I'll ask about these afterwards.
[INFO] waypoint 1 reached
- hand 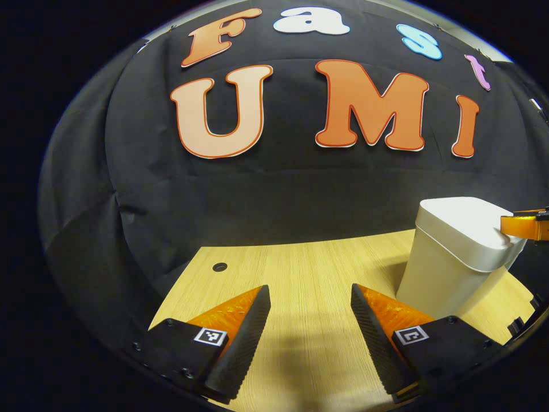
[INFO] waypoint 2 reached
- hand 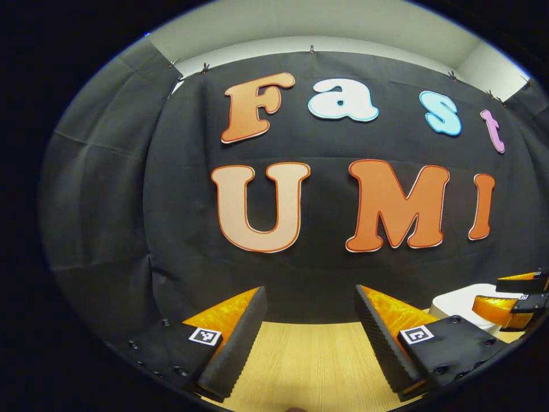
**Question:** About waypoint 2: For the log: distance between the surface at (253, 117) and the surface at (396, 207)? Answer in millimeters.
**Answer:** 551

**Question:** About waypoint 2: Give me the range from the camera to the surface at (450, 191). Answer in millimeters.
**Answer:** 368

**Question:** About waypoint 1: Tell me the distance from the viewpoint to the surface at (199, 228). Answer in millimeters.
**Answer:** 646

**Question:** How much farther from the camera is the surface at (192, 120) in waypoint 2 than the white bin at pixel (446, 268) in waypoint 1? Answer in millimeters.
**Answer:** 406

